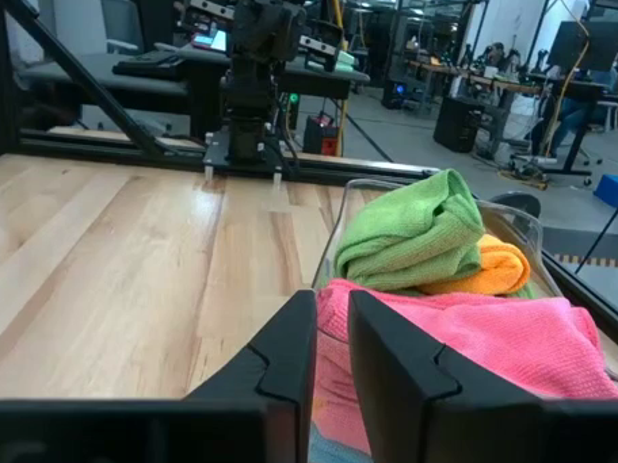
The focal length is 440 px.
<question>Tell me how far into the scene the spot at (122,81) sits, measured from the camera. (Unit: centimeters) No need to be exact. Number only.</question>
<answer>104</answer>
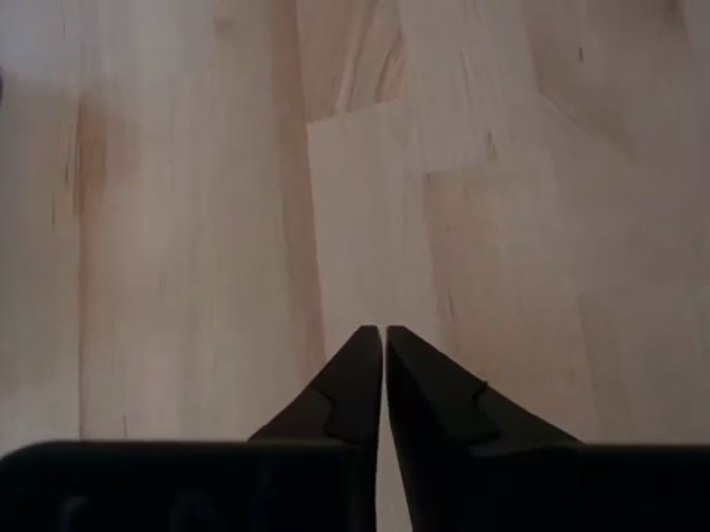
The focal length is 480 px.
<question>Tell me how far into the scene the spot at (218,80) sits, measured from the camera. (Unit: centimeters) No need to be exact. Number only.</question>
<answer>23</answer>
